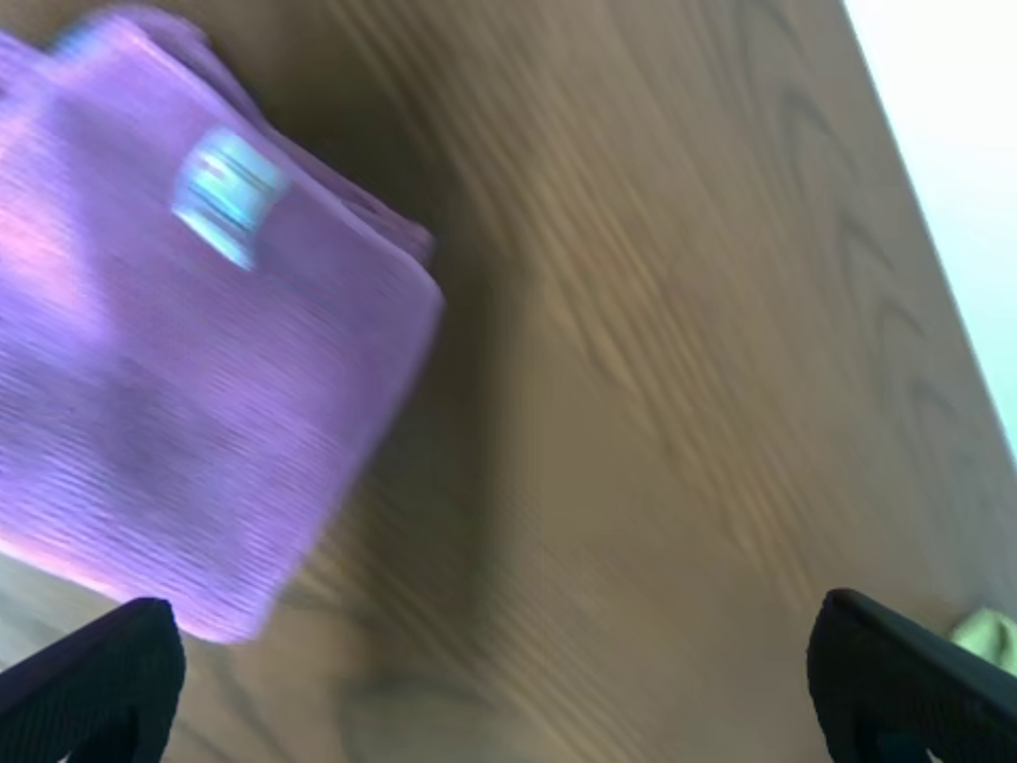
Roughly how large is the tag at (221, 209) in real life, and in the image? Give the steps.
True size ≈ 3.0 cm
Edges: (199, 237), (264, 158)
Size in the image = √((264 - 199)² + (237 - 158)²) = 102 px
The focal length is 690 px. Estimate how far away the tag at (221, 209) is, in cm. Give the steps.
Depth = focal length · true size / size in the image = 690 · 3.0 / 102 = 20.3 cm
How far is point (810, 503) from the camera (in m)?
0.543
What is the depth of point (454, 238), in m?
0.336
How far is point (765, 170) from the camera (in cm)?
46.7
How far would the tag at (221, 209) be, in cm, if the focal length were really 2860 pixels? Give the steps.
Depth = focal length · true size / size in the image = 2860 · 3.0 / 102 = 84.1 cm
